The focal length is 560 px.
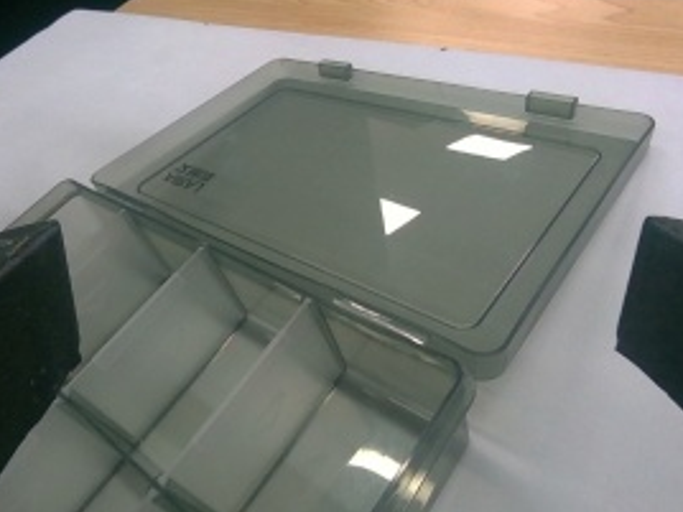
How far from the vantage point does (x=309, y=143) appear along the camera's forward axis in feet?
0.906

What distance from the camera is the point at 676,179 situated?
0.209 metres

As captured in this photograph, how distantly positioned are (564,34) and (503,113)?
106 mm

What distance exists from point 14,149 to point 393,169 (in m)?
0.269

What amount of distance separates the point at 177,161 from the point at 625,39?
24.7cm

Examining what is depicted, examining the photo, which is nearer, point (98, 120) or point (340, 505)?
point (340, 505)

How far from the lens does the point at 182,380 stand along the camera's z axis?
0.644 ft

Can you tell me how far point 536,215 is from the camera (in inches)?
8.35

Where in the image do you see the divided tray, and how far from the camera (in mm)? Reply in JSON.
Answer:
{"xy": [202, 391], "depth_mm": 197}

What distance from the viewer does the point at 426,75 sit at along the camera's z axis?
29.2 centimetres

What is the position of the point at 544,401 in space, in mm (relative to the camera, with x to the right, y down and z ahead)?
(60, 43, 169)

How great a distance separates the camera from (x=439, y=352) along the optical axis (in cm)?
13.9

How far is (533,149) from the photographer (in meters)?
0.235

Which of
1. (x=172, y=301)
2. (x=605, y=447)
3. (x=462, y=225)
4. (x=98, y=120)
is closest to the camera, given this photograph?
(x=605, y=447)

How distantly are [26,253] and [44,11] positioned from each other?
885mm

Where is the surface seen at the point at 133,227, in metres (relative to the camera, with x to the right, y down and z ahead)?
(-0.083, -0.011, 0.215)

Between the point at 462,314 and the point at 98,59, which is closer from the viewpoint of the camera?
the point at 462,314

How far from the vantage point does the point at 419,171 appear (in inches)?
9.64
